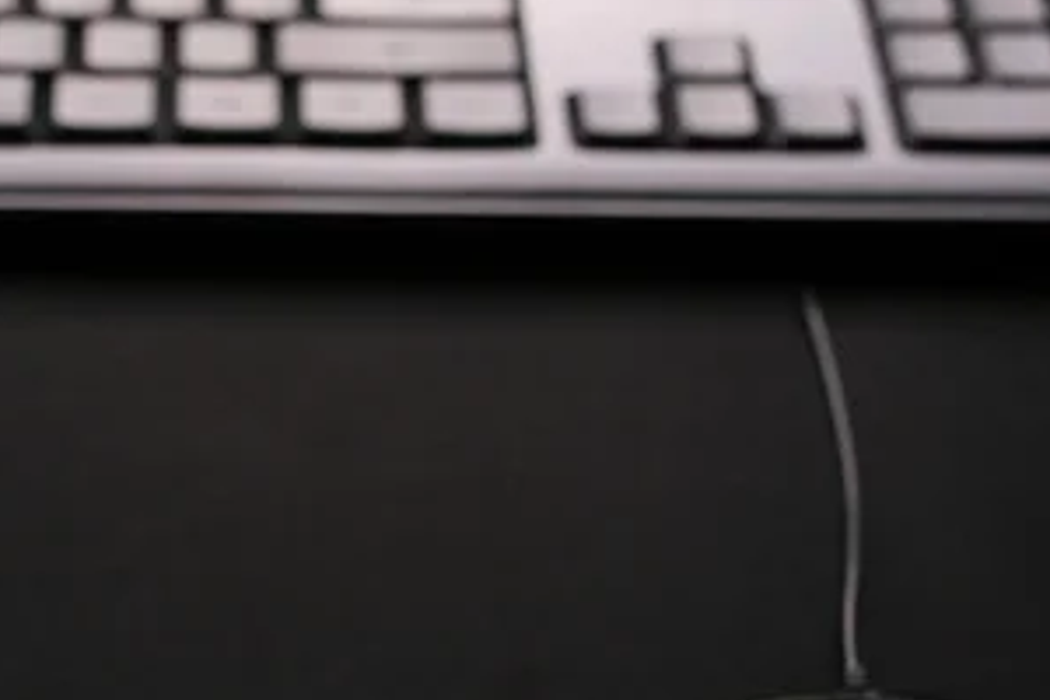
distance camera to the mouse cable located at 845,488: 57.4 cm
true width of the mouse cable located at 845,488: 0.4 cm
